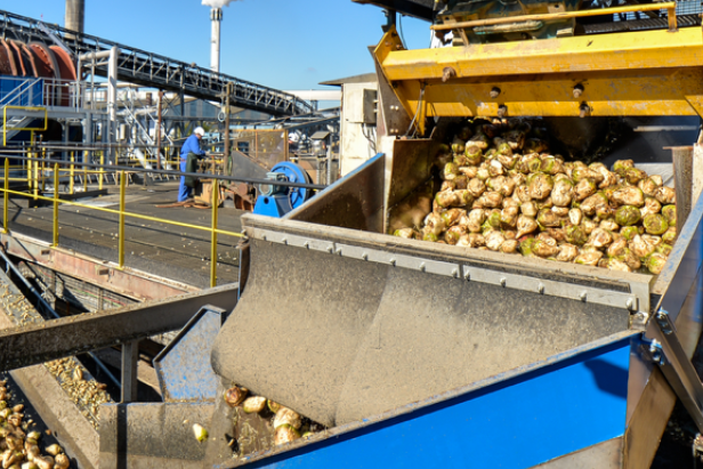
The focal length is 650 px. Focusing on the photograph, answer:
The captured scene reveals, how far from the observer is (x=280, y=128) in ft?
75.9

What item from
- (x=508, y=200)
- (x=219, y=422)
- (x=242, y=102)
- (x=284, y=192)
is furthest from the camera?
(x=242, y=102)

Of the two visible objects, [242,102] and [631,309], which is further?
[242,102]

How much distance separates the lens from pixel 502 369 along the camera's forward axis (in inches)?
113

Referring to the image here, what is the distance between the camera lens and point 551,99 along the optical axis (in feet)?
14.3

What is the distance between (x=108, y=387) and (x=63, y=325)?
2.42m

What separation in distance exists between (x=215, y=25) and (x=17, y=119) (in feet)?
68.6

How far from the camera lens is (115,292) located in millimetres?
6614

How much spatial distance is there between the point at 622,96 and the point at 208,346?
2.77 meters

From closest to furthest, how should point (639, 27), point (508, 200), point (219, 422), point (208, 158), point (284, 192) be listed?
point (219, 422) → point (508, 200) → point (639, 27) → point (284, 192) → point (208, 158)

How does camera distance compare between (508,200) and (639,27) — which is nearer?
(508,200)

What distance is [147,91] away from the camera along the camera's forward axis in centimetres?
4144

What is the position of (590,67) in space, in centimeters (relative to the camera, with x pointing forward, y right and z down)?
(407, 130, -97)

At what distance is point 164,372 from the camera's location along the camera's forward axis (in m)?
3.85

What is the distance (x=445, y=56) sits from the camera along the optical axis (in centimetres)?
438

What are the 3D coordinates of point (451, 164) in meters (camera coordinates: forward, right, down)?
(4.68, 0.62, -0.49)

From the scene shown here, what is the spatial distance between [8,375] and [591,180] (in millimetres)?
4240

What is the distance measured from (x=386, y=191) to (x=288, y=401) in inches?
67.8

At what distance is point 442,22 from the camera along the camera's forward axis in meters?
4.83

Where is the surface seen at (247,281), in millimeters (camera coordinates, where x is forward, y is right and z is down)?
(3618, -589, 253)

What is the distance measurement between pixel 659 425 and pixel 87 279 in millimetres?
5625

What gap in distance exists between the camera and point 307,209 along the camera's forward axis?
3815 millimetres

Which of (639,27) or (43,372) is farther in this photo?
(639,27)
